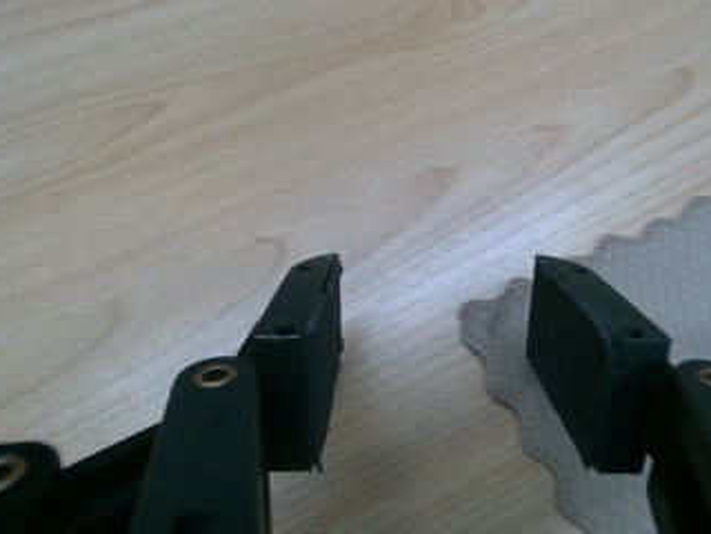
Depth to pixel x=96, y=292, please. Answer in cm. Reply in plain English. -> Seen from the camera, pixel x=96, y=292 lies at a depth of 12.7 cm.
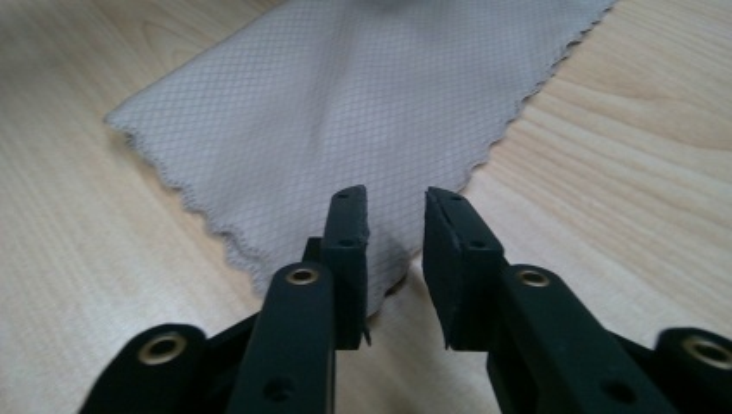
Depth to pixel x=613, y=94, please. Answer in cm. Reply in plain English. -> Seen from the camera, pixel x=613, y=94 lies at a depth of 15.4 cm.
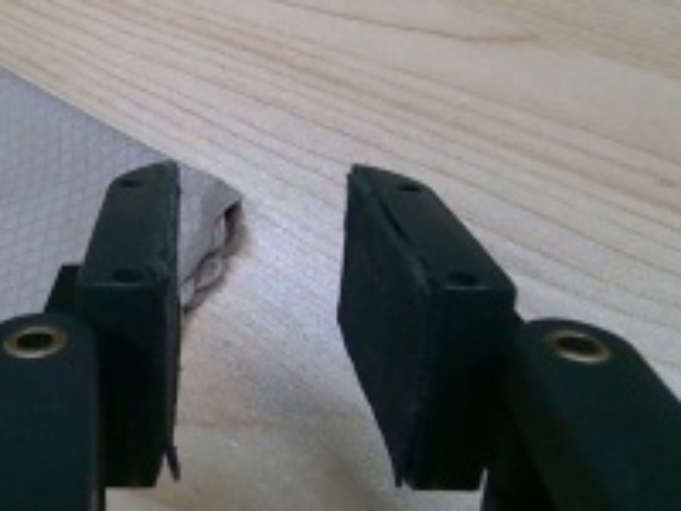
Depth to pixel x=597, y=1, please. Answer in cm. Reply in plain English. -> Seen from the camera, pixel x=597, y=1 lies at a depth of 17.9 cm.
